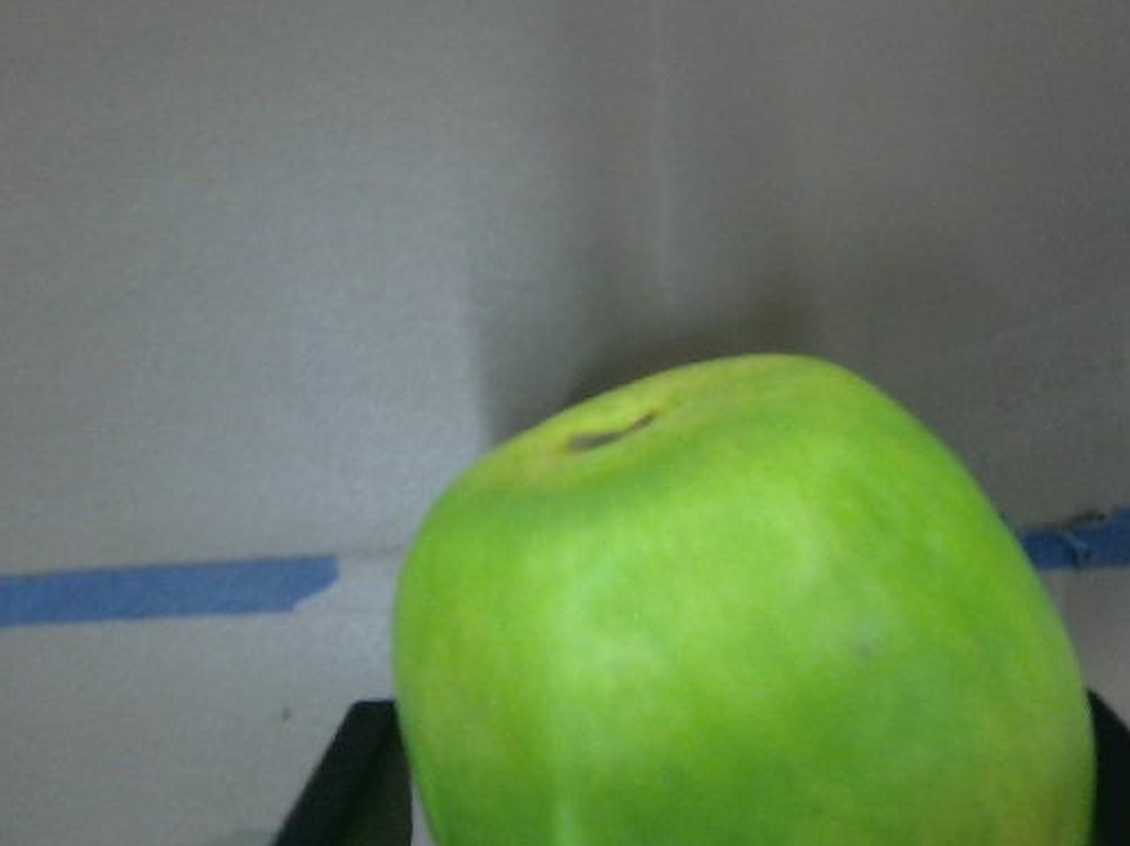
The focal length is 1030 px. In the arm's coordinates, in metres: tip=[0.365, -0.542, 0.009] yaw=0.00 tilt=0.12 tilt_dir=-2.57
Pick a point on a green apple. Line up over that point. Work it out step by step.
Green apple: at (720, 627)
Spot straight below the gripper: (719, 682)
Offset right in the picture: about 0.001 m
Offset up in the picture: about 0.031 m
Picture right, in the arm's axes = (cos(yaw), sin(yaw)) = (cos(0.00), sin(0.00)) = (1.000, 0.000)
Picture up, in the arm's axes = (-sin(yaw), cos(yaw)) = (0.000, 1.000)
Move = offset right * picture right + offset up * picture up = 0.001 * (1.000, 0.000) + 0.031 * (0.000, 1.000) = (0.001, 0.031) m
Target = tip + move = (0.365, -0.542) + (0.001, 0.031) = (0.366, -0.511) m
Length of the move = sqrt(0.001^2 + 0.031^2) = 0.031 m
Lined up to begin with (within 0.02 m)? 0.031 >= 0.02, so no
